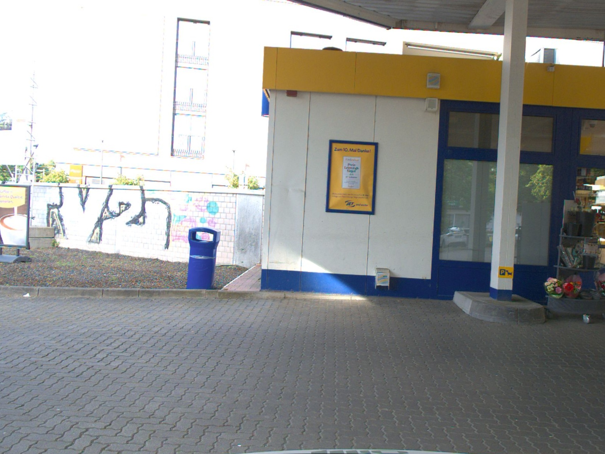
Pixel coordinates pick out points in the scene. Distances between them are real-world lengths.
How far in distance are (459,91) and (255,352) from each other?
510 centimetres

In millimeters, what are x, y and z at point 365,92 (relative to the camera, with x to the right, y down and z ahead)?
(942, -1913, 9091)

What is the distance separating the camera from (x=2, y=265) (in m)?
12.5

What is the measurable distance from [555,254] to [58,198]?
48.6ft

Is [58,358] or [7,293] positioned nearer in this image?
[58,358]

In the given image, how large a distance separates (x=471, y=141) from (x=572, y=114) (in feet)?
5.16

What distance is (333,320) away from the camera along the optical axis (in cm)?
773

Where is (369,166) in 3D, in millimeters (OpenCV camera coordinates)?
(1016, -867, 9170)

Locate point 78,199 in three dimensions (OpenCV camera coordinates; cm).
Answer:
(-652, -75, 1809)

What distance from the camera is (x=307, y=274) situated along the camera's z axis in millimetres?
9309

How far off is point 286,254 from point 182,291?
1.66 m

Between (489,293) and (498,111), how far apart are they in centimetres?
261

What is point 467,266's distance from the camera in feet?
30.2

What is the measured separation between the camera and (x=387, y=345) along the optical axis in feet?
21.6

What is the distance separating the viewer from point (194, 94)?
3997 cm

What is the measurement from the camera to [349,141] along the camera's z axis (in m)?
9.22

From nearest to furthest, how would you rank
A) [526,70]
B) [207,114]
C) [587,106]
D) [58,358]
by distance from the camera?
[58,358], [526,70], [587,106], [207,114]

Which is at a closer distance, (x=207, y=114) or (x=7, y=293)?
(x=7, y=293)

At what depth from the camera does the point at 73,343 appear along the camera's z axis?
6.55 meters

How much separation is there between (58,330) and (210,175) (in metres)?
33.1

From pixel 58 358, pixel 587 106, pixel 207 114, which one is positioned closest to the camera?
pixel 58 358

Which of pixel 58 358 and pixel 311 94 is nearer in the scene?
pixel 58 358

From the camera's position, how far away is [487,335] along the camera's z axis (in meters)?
7.03
